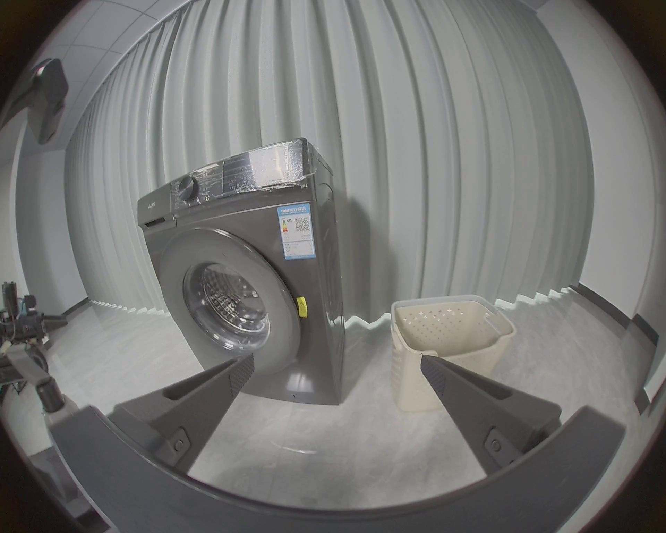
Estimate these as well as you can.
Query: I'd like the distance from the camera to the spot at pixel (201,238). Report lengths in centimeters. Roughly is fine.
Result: 39
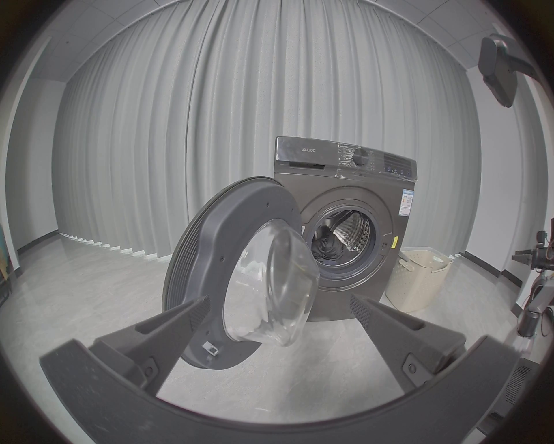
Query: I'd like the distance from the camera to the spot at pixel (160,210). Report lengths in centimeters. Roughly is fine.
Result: 105
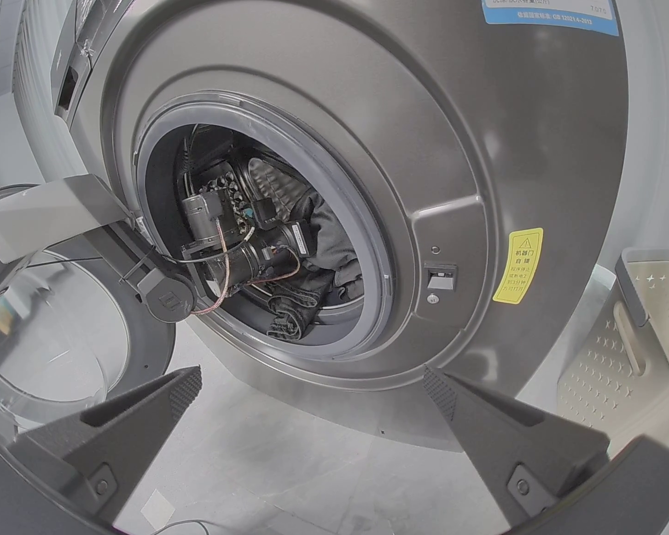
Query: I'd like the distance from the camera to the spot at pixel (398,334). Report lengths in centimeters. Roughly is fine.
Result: 21
